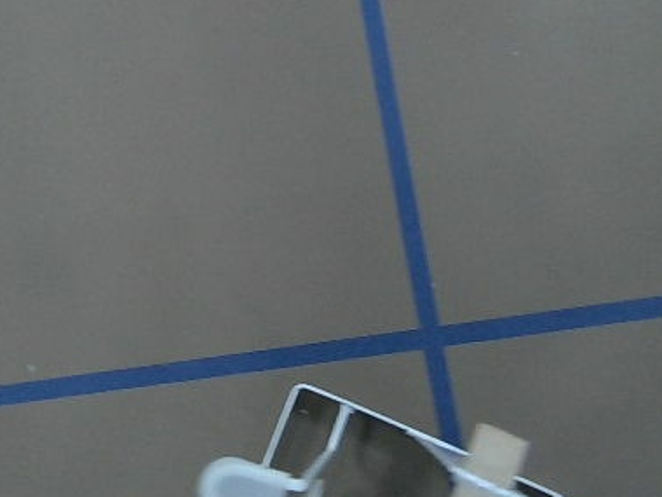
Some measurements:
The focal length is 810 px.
Kindly provide the distance between the surface at (x=535, y=436) and the surface at (x=603, y=246).
a: 0.163 m
b: 0.100 m
b: 0.100 m
Kindly provide the distance between the surface at (x=255, y=344) and the surface at (x=420, y=410).
a: 0.052 m
b: 0.017 m
c: 0.090 m
d: 0.030 m
c: 0.090 m
Kindly provide the distance between the surface at (x=114, y=492) and the surface at (x=302, y=408).
a: 0.020 m
b: 0.062 m
c: 0.107 m
d: 0.035 m
c: 0.107 m
I'd like the distance from the camera to the surface at (x=603, y=246).
a: 0.764 m
b: 0.416 m
b: 0.416 m
If I'm looking through this camera, how far away is the surface at (x=255, y=344)?
a: 0.418 m
b: 0.628 m
a: 0.418 m
distance from camera to the surface at (x=420, y=410)?
a: 0.127 m
b: 0.407 m
c: 0.071 m
d: 0.227 m
b: 0.407 m
